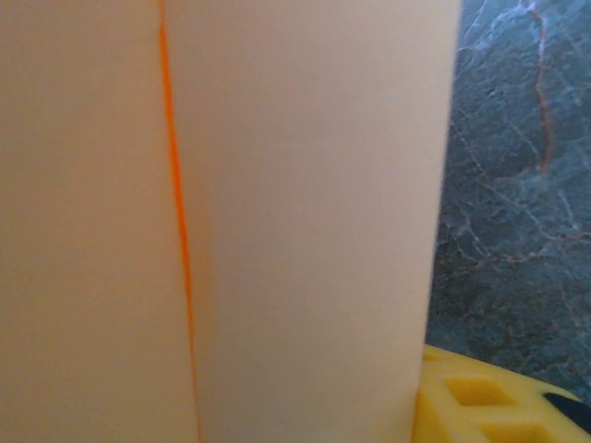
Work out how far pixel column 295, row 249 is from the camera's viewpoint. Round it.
Approx. 5 cm.
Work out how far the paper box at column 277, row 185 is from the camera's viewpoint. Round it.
Approx. 5 cm.
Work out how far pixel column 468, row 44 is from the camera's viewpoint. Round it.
Approx. 8 cm.
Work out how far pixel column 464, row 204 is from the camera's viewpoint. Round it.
Approx. 9 cm.
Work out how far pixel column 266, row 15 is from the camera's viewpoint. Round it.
Approx. 5 cm.
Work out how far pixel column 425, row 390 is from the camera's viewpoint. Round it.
Approx. 6 cm.
